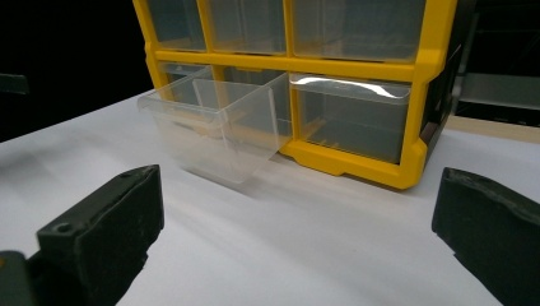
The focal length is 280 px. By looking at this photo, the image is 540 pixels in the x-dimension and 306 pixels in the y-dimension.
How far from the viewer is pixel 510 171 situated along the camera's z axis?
272mm

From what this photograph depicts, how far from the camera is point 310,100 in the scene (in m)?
0.294

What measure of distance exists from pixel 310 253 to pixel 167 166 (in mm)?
224

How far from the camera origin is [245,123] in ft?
0.831

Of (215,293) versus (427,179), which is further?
(427,179)

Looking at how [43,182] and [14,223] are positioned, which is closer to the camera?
[14,223]

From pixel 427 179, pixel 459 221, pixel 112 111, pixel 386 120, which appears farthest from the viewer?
pixel 112 111

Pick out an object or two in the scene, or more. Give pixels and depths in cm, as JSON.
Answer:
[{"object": "open drawer", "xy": [222, 128], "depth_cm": 23.1}]

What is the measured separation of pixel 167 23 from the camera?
0.382m

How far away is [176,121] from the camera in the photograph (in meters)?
0.256

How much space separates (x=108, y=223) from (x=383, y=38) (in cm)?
23.0

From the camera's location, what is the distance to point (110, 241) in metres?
0.065

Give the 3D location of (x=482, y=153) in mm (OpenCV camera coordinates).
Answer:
(234, 1, 302)

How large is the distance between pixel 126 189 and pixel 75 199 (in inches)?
12.39

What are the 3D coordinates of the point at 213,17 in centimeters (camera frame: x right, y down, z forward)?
(-6.6, -16.0, 32.5)

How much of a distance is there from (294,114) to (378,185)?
117 millimetres

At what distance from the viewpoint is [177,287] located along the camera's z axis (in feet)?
0.681

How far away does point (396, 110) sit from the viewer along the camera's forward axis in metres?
0.241
